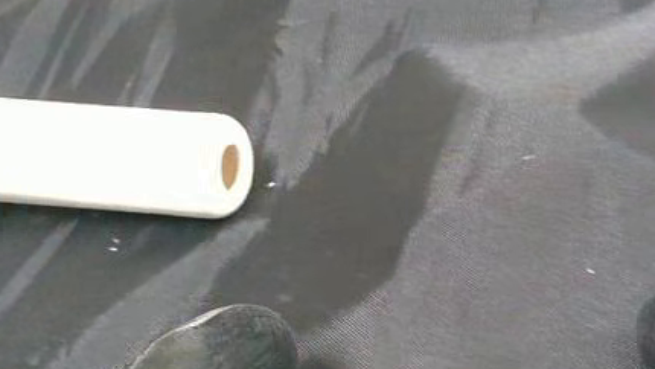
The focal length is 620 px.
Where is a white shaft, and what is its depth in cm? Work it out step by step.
Location: (19, 151)
Edges: (86, 205), (93, 105)
Size in the image = √((93 − 86)² + (205 − 105)²) = 100 px
Actual size ≈ 2.1 cm
Distance = focal length × actual size / size in the image = 620 × 2.1 / 100 = 13.0 cm
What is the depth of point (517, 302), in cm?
11.5
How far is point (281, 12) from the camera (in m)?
0.173
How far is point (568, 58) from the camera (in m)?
0.146
